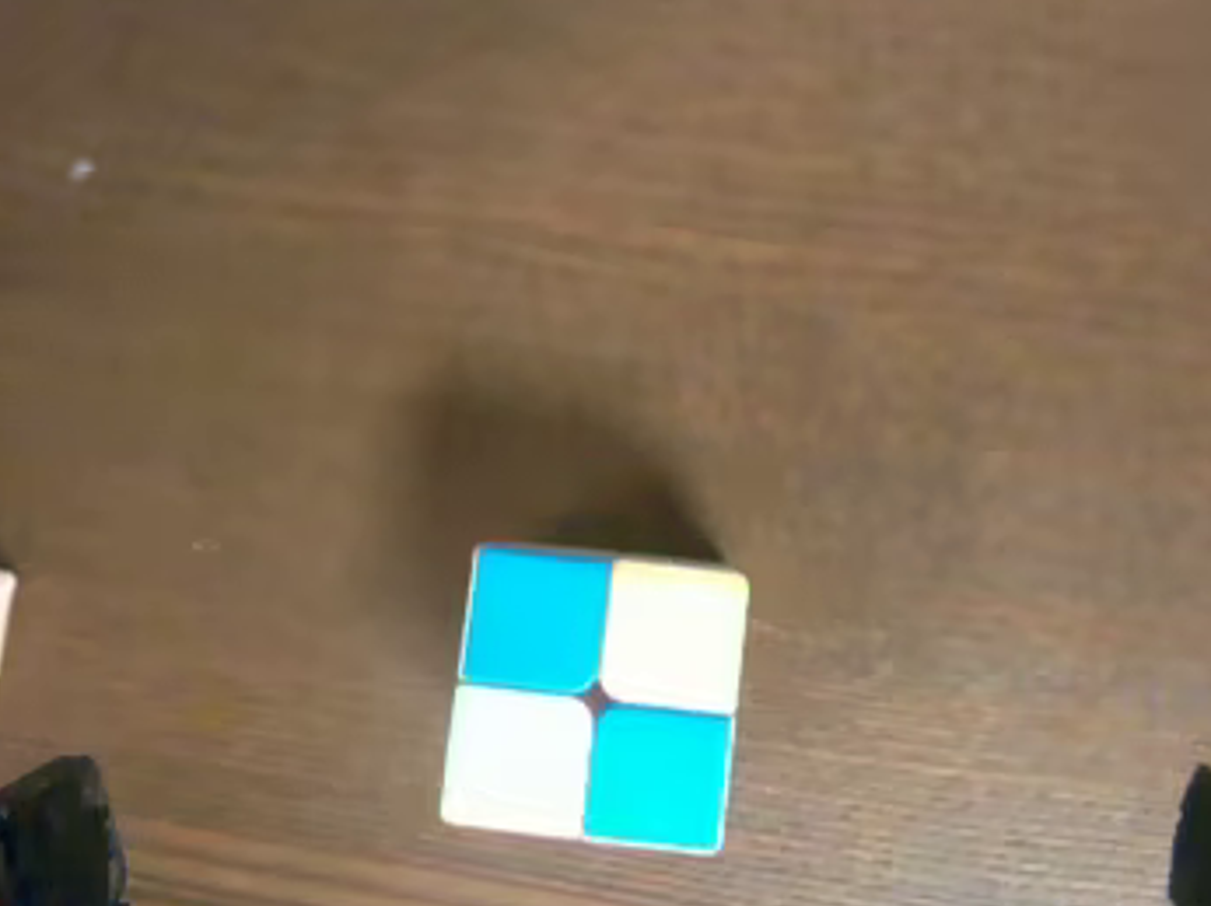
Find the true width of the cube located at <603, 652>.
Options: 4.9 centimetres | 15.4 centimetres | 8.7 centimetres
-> 4.9 centimetres
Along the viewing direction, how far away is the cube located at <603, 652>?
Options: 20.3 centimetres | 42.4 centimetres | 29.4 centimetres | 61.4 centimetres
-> 20.3 centimetres
